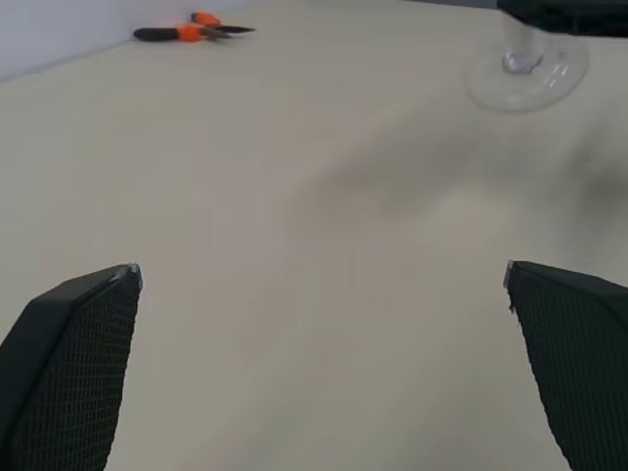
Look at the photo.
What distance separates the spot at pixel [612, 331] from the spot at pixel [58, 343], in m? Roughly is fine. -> ~0.07 m
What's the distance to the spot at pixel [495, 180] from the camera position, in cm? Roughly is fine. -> About 35 cm from the camera.
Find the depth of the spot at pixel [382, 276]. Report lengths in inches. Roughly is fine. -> Its depth is about 11 in.
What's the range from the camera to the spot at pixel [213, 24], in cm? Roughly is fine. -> The depth is 68 cm.
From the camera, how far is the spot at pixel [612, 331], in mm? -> 75 mm, roughly.
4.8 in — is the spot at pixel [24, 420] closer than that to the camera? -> yes
